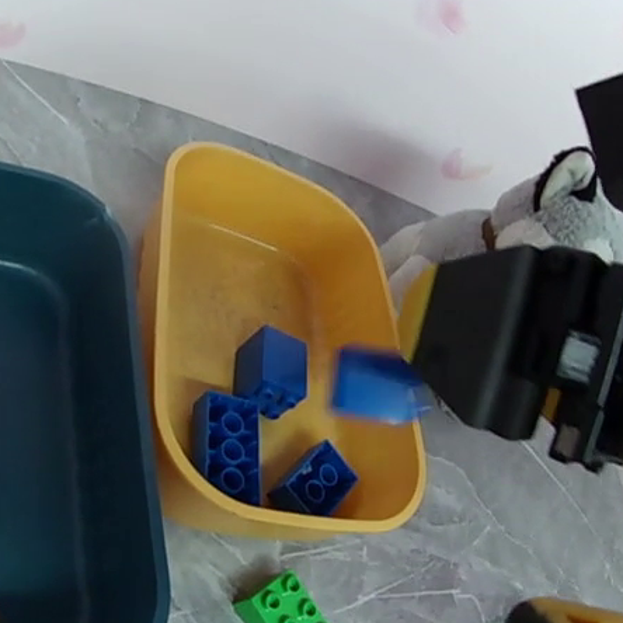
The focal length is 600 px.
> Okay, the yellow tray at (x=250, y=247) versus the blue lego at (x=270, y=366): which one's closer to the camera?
The nearer one is the blue lego.
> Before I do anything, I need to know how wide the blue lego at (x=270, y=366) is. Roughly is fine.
5cm or so.
